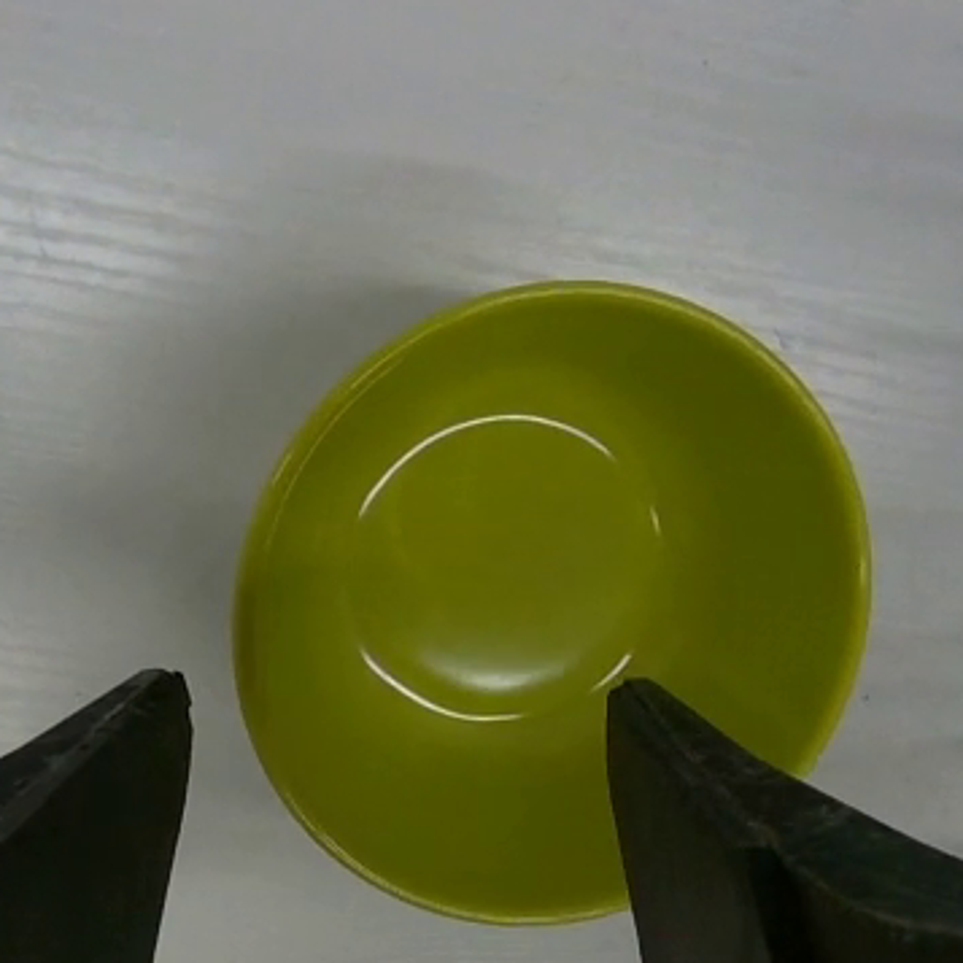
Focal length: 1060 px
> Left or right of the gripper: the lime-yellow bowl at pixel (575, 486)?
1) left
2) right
2
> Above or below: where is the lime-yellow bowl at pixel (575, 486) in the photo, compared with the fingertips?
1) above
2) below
1
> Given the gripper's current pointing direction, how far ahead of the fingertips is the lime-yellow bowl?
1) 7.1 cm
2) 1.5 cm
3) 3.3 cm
1
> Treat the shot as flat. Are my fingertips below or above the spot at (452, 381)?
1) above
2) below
2
